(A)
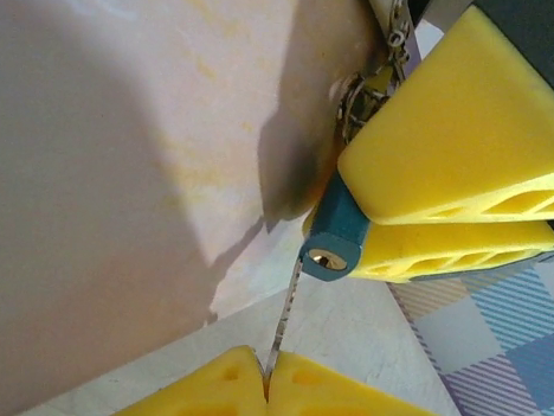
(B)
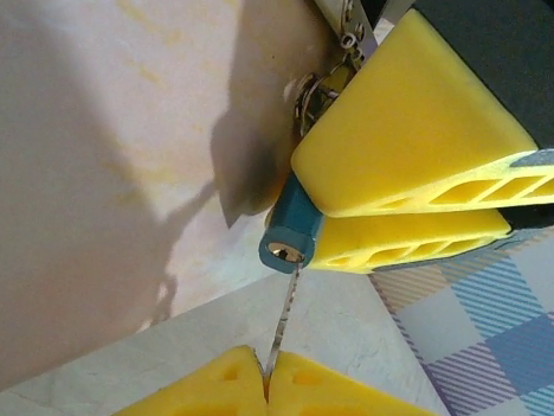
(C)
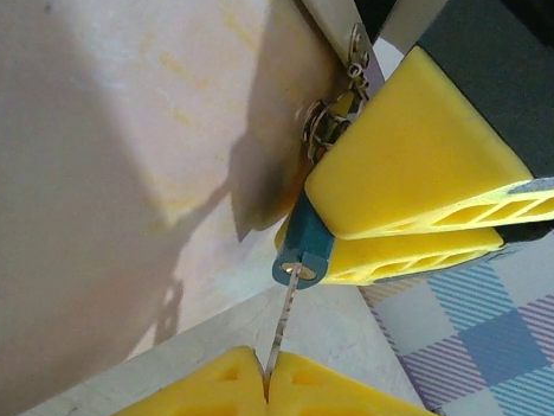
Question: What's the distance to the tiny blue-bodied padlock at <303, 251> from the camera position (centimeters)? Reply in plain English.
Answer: The depth of the tiny blue-bodied padlock at <303, 251> is 10.2 cm.

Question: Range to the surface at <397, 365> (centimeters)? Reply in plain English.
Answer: The camera sees the surface at <397, 365> at a depth of 61.3 cm.

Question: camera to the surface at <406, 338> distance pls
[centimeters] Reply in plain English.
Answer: Measured from the camera, the surface at <406, 338> is 70.1 cm away.

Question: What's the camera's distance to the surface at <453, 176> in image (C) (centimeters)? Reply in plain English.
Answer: Looking through the camera, the surface at <453, 176> in image (C) is about 9.1 cm away.

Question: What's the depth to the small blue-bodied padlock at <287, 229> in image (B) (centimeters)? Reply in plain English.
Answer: The camera sees the small blue-bodied padlock at <287, 229> in image (B) at a depth of 9.4 cm.

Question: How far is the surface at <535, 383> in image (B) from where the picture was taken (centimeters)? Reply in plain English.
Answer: The distance from the camera to the surface at <535, 383> in image (B) is 63.6 cm.

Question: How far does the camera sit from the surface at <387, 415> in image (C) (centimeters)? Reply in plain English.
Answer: From where the picture was taken, the surface at <387, 415> in image (C) is about 6.8 cm away.

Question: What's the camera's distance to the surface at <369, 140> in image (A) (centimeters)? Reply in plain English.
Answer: The camera sees the surface at <369, 140> in image (A) at a depth of 9.0 cm.

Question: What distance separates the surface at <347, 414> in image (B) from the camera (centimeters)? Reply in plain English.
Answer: The image puts the surface at <347, 414> in image (B) at a depth of 7.2 cm.

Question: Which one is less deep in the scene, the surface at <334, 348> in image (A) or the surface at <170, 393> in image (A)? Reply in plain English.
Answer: Of the surface at <334, 348> in image (A) and the surface at <170, 393> in image (A), the lower depth value goes to the surface at <170, 393> in image (A).

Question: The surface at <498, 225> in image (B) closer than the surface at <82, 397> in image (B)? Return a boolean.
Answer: true

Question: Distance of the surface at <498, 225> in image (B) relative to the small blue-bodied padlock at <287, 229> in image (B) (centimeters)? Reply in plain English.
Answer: The distance separating the small blue-bodied padlock at <287, 229> in image (B) and the surface at <498, 225> in image (B) is roughly 5.6 cm.

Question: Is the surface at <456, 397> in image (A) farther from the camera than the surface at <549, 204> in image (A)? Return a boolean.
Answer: true

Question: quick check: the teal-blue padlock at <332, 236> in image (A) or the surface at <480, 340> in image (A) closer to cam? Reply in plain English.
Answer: The nearer to the camera, of the teal-blue padlock at <332, 236> in image (A) and the surface at <480, 340> in image (A), is the teal-blue padlock at <332, 236> in image (A).

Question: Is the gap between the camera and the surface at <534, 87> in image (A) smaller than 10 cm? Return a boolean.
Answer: true

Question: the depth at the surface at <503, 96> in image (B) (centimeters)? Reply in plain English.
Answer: The camera is separated from the surface at <503, 96> in image (B) by 8.7 cm.

